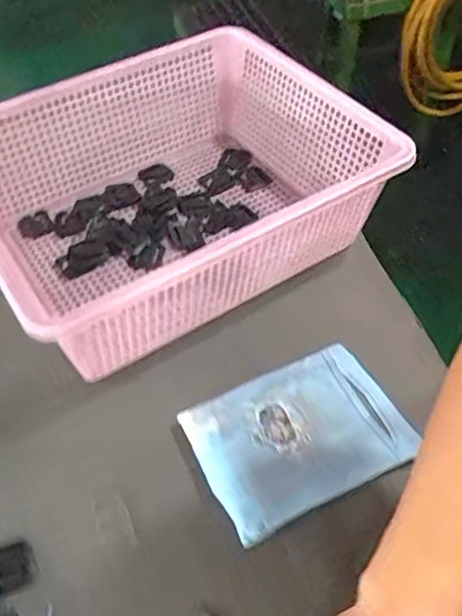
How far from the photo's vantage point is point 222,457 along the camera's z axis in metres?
0.460

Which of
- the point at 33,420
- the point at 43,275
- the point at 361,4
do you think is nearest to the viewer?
the point at 33,420

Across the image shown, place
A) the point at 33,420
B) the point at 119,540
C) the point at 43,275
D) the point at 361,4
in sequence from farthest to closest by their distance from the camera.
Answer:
the point at 361,4
the point at 43,275
the point at 33,420
the point at 119,540

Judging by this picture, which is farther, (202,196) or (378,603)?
(202,196)

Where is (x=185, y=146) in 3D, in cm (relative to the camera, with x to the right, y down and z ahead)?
(-5.8, -20.4, 74.9)

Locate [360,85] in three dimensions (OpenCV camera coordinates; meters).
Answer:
(0.335, -0.577, 1.564)

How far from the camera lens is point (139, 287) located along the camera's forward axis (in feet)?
1.450

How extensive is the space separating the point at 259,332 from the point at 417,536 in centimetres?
30.5

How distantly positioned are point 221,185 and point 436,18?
3.198 ft

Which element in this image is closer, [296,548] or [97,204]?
[296,548]

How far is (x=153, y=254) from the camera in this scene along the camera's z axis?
63.7 cm

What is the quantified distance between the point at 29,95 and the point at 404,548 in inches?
21.08

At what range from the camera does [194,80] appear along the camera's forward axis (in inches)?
28.22

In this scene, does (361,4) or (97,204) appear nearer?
(97,204)

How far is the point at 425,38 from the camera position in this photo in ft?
4.605

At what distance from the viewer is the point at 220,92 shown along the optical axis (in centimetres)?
73.6

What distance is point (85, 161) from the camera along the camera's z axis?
685 mm

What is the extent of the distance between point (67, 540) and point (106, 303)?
184 mm

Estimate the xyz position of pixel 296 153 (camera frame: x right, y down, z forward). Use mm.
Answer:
(76, -179, 698)

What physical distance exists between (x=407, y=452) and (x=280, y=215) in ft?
0.689

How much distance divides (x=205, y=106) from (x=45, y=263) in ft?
0.934

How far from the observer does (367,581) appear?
335 millimetres

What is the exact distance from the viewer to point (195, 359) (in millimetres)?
568
